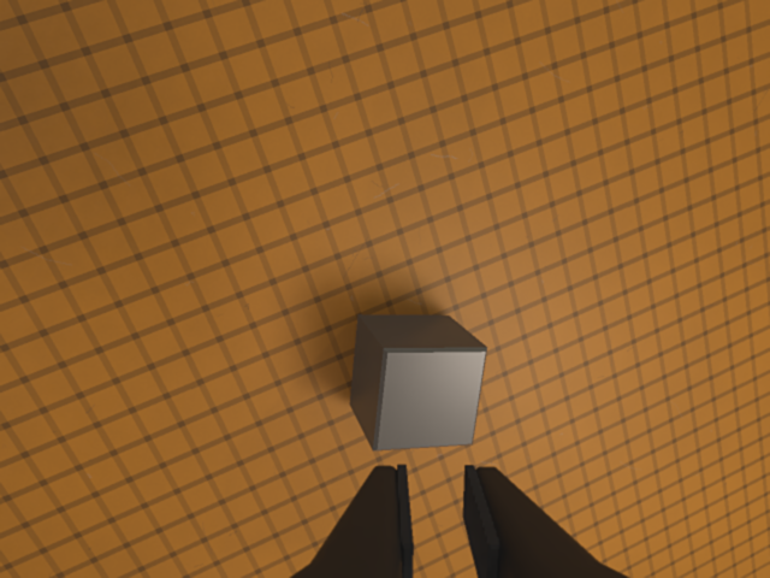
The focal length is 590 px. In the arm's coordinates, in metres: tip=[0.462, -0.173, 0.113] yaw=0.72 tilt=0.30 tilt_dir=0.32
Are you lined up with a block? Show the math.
Block: pixel (415, 381)
Going straight down, the gripper lands at: (336, 329)
Offset right in the image ≈ 0.015 m
Offset up in the image ≈ -0.005 m
Image right, in the arm's axes = (cos(yaw), sin(yaw)) = (cos(0.72), sin(0.72)) = (0.752, 0.659)
Image up, in the arm's axes = (-sin(yaw), cos(yaw)) = (-0.659, 0.752)
Move = offset right × image right + offset up × image up = 0.015 × (0.752, 0.659) + (-0.005) × (-0.659, 0.752) = (0.015, 0.006) m
Goal = tip + move = (0.462, -0.173) + (0.015, 0.006) = (0.477, -0.167) m
Length of the move = √(0.015² + 0.006²) = 0.016 m
Lined up (within 0.02 m)? 0.016 < 0.02, so yes
